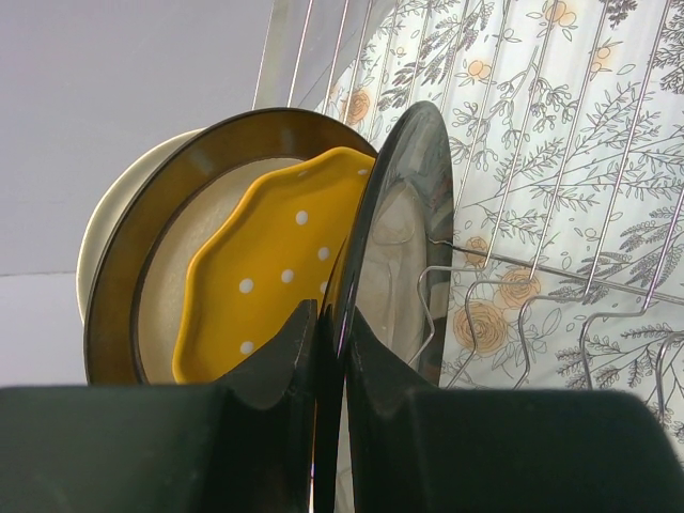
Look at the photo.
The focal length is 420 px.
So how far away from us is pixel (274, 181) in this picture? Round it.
Roughly 22 cm.
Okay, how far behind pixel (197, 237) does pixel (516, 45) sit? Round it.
Roughly 8 cm.
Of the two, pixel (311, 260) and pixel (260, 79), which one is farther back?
Pixel (260, 79).
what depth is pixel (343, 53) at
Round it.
Roughly 37 cm.
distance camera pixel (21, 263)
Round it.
Roughly 40 cm.
